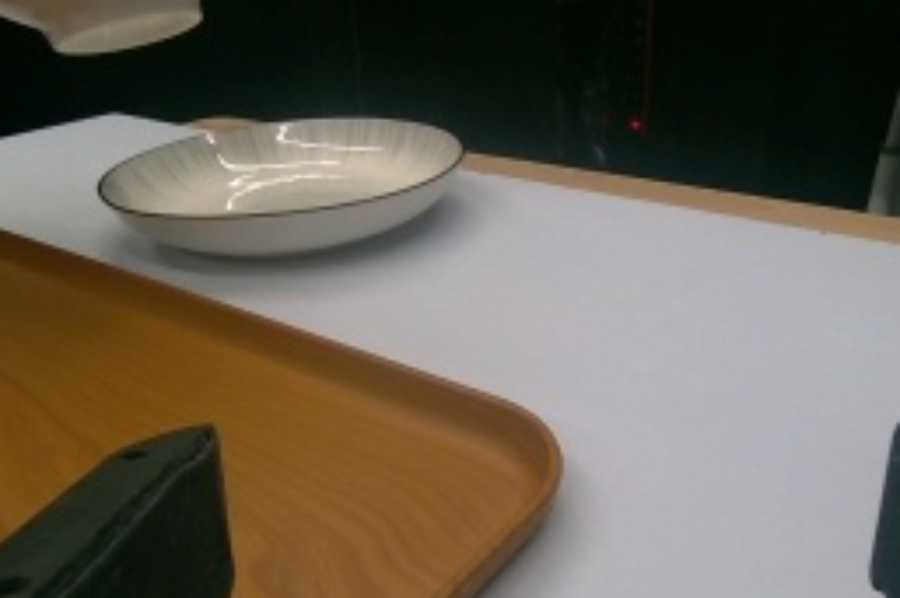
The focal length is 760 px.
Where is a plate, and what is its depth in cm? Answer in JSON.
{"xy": [278, 183], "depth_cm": 43.2}
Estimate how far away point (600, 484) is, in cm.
20.9
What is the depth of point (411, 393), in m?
0.235
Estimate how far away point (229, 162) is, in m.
0.438
